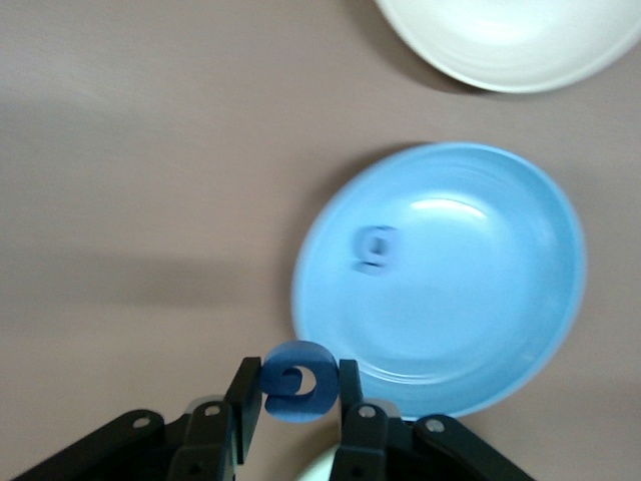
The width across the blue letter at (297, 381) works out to 1.2 inches.
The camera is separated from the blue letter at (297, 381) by 5.8 inches.
